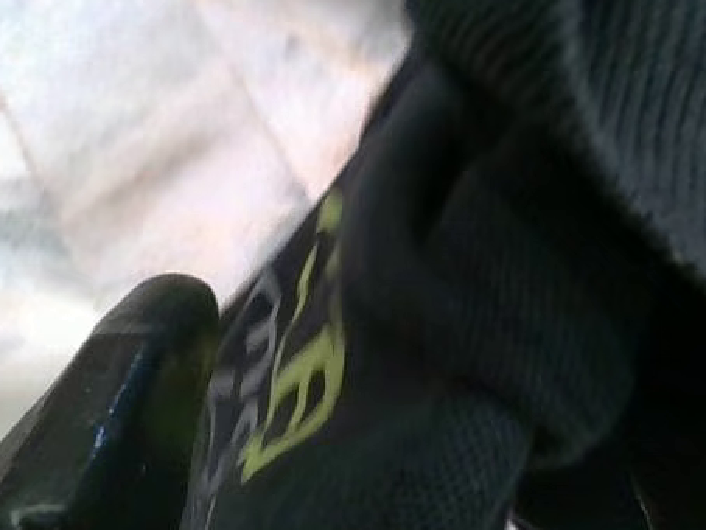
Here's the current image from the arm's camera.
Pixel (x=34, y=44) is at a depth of 35.1 inches.
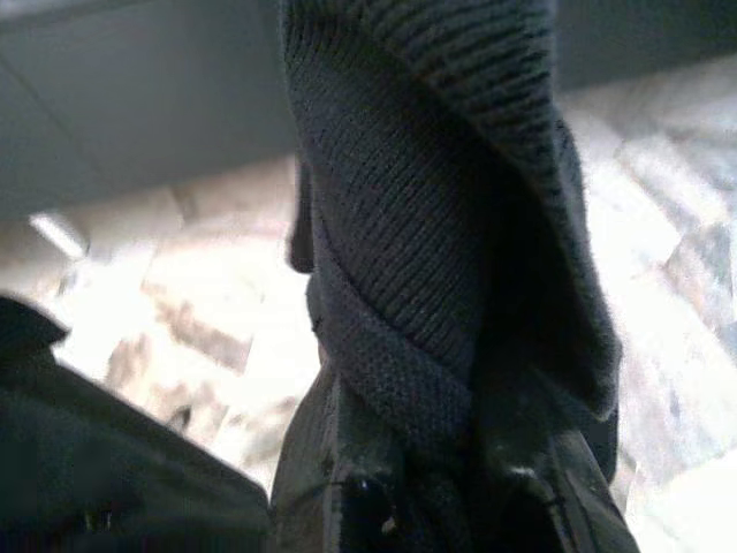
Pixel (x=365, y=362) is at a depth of 2.3 inches.
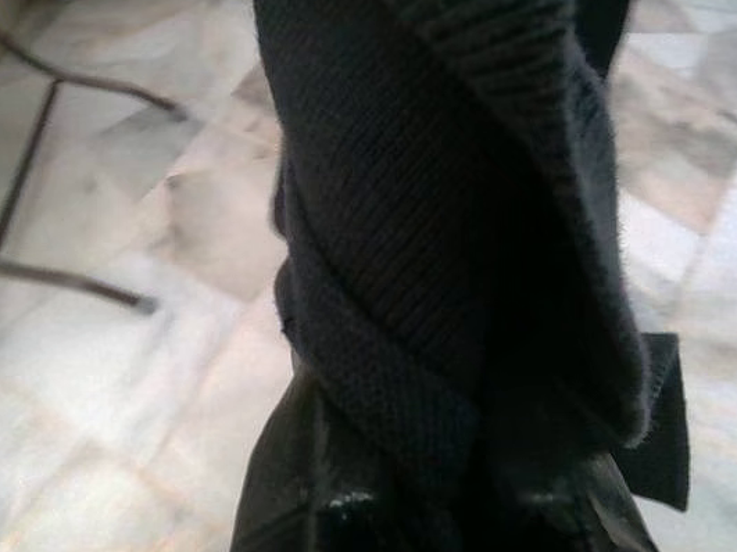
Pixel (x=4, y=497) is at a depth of 29.1 inches.
